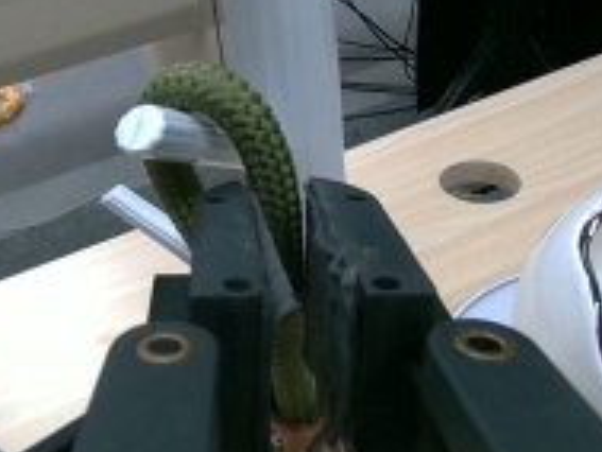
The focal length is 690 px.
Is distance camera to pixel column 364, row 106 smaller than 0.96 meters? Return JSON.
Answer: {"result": false}
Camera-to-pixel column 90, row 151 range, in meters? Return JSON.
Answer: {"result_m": 1.86}
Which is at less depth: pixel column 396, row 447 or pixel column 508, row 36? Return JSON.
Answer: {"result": "pixel column 396, row 447"}
